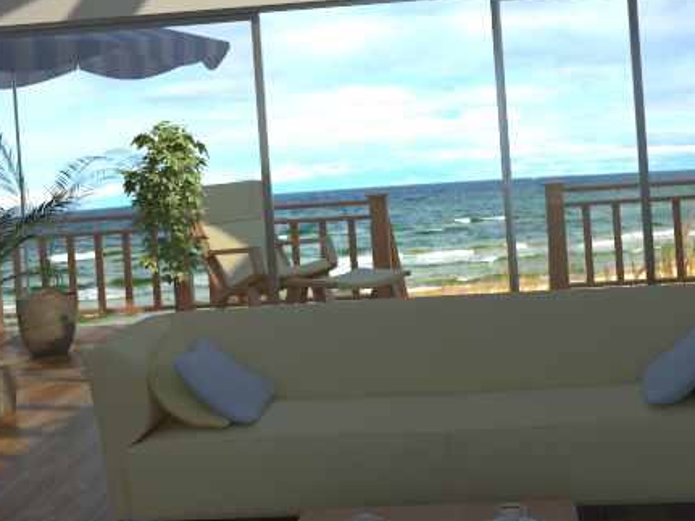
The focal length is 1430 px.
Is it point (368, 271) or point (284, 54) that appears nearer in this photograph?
point (368, 271)

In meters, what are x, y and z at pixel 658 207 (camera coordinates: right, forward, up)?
(1.66, 7.64, 0.29)

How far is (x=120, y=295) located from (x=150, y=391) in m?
3.25

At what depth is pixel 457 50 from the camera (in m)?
14.2

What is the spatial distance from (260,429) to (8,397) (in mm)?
2819

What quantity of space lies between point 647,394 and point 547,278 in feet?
9.96

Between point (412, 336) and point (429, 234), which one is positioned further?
point (429, 234)

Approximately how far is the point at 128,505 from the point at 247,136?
132 inches

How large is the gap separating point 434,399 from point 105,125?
11.5ft

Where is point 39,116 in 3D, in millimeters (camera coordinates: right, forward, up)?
(-1736, 8008, 808)

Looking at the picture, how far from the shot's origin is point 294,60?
1420 centimetres

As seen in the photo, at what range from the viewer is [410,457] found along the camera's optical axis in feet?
15.5

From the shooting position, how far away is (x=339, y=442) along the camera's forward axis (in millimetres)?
4744

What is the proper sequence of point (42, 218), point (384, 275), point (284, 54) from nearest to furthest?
point (42, 218)
point (384, 275)
point (284, 54)

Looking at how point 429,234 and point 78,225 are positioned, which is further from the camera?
point 429,234

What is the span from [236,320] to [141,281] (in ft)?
8.65

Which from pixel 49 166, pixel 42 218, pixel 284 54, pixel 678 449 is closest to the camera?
pixel 678 449

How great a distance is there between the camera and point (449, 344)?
5.34 meters

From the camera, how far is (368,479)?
186 inches

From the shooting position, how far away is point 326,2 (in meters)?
7.68

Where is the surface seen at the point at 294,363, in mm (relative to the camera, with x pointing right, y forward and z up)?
(-199, 5393, -381)

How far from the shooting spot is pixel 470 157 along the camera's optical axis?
46.9 ft

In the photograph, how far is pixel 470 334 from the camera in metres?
5.34
